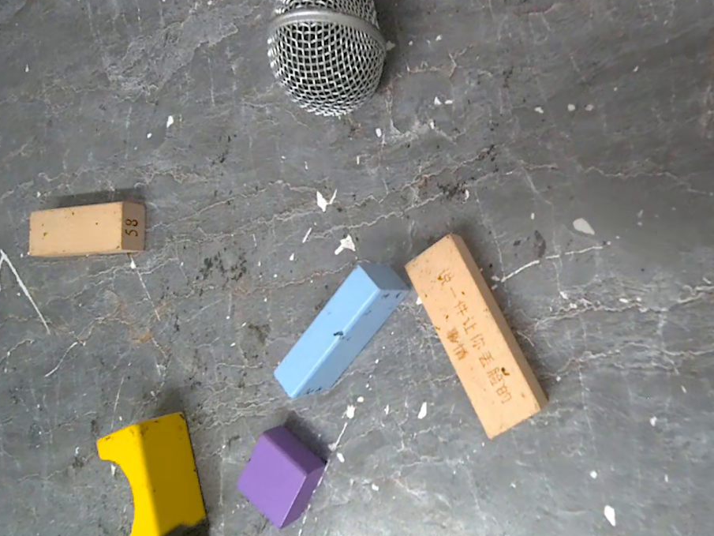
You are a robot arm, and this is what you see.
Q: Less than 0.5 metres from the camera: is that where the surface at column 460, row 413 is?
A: Yes.
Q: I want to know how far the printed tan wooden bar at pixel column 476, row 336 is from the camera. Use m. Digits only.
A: 0.207
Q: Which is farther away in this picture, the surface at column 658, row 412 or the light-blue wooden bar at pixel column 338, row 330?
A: light-blue wooden bar at pixel column 338, row 330
